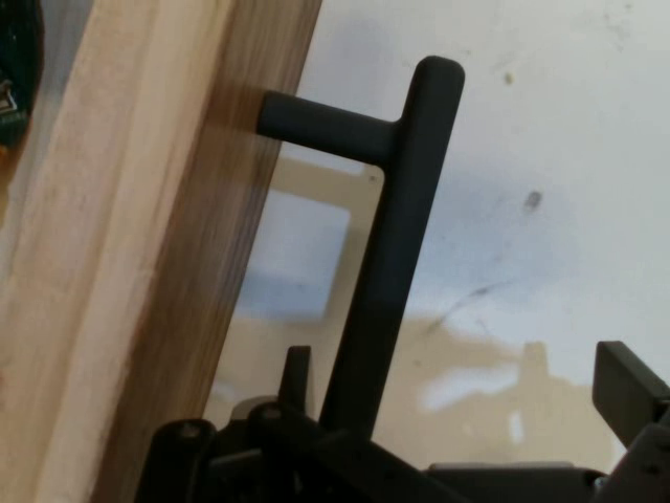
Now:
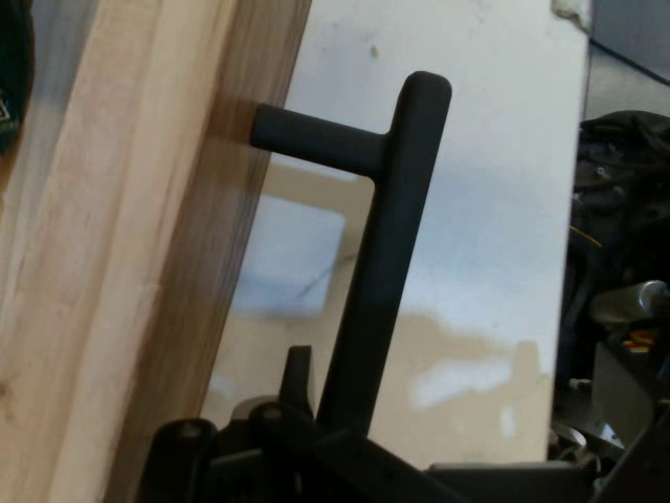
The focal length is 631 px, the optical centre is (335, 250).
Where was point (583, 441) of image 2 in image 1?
hidden
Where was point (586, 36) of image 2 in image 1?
out of view
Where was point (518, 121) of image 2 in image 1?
[656, 149]
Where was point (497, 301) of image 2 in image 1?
[636, 336]
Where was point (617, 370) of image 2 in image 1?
on the gripper
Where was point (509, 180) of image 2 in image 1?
[647, 211]
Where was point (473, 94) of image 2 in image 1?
[610, 122]
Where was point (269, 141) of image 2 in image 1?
moved
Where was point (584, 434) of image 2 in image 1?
hidden
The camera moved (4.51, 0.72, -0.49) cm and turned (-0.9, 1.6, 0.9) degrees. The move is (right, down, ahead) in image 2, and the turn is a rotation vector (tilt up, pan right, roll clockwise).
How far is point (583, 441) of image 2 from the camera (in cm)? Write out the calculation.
Match in image 1: hidden, so can't triangulate
Depth ~ 61.0 cm
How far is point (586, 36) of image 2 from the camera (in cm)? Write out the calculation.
Match in image 1: out of view, so can't triangulate
Depth ~ 27.8 cm
